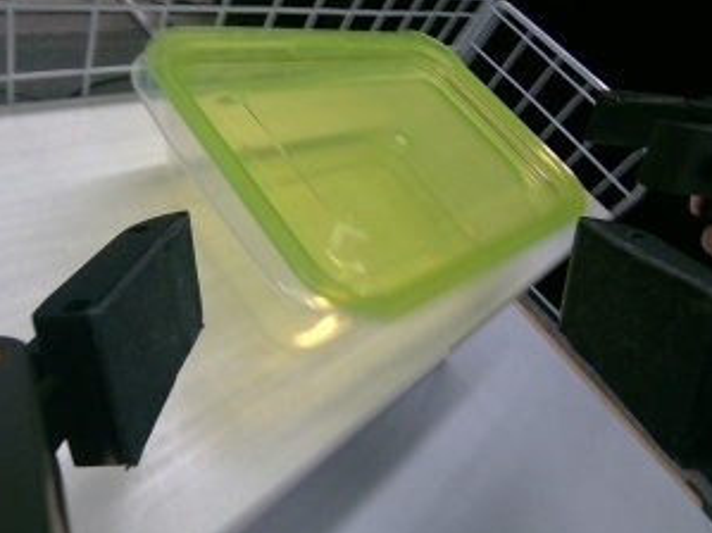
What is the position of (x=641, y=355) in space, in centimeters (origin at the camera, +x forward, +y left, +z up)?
(8.9, -4.9, -1.5)

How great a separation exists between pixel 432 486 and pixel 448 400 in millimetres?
78

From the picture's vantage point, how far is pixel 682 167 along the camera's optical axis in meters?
0.176

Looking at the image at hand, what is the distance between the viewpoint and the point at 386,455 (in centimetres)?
38.7

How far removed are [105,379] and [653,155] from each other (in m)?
0.186

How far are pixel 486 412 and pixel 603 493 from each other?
0.130m

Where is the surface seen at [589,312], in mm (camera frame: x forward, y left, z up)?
(103, -46, -9)

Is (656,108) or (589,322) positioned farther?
(656,108)

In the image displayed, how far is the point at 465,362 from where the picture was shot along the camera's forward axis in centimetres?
48.1

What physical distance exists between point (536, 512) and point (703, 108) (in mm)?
330

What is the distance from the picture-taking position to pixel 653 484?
502 millimetres

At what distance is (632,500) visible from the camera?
47.6cm

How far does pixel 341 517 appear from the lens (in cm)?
34.5

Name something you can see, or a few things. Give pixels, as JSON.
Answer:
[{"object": "container", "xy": [356, 177]}]

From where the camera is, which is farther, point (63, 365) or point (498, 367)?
point (498, 367)

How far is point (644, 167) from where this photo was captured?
0.604 ft

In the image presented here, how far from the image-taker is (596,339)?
0.101 m

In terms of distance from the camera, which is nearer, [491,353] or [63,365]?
[63,365]
